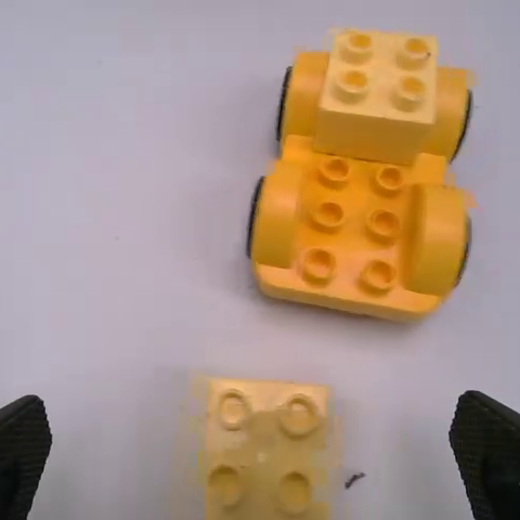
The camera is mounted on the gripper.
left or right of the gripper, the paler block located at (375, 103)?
Right

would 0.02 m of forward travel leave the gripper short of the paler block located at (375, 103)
Yes

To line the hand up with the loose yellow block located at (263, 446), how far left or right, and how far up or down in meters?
Right 0.003 m and down 0.012 m

